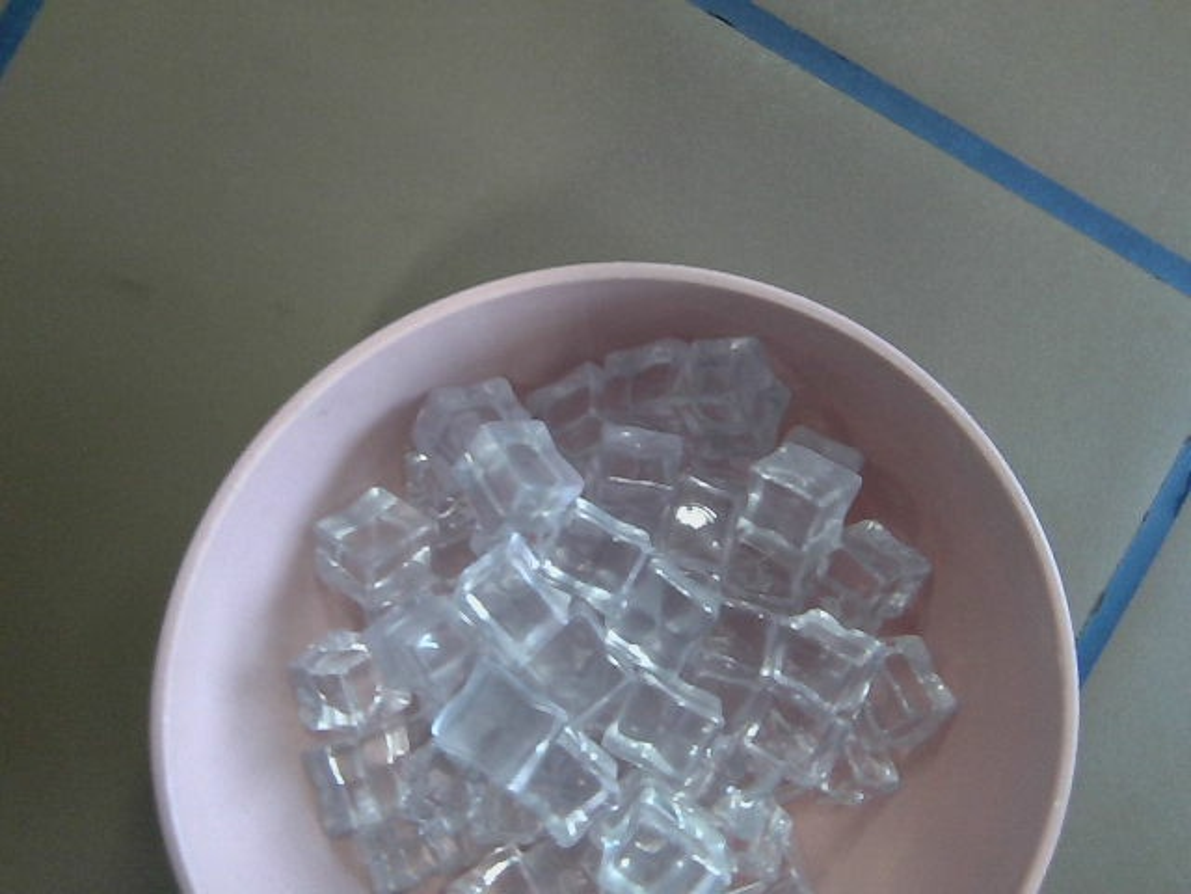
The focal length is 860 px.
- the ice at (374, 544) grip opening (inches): 1.3
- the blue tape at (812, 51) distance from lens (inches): 11.0
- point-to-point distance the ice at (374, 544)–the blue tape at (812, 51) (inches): 8.2
